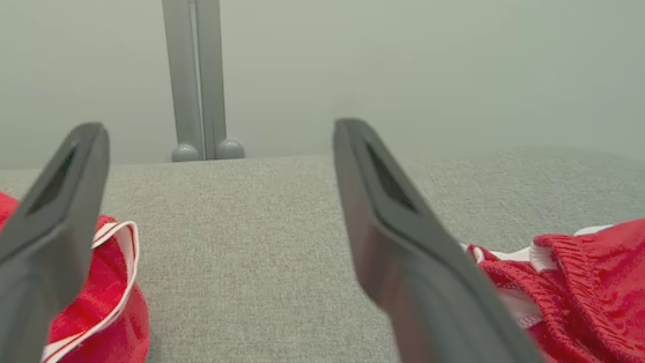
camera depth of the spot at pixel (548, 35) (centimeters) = 81.7
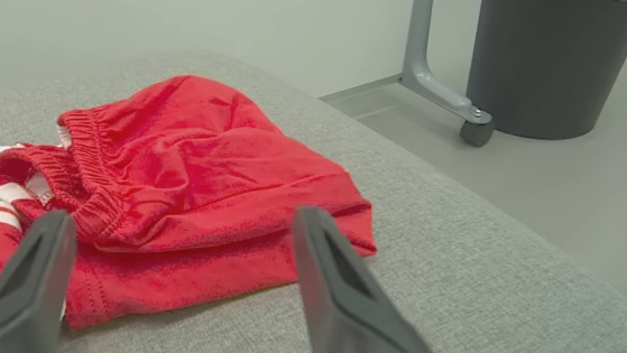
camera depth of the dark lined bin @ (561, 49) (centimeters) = 107.4
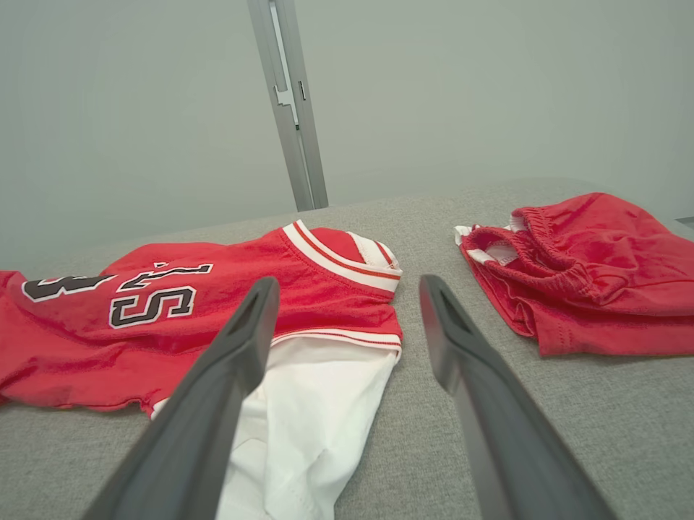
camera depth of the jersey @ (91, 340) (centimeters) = 26.9
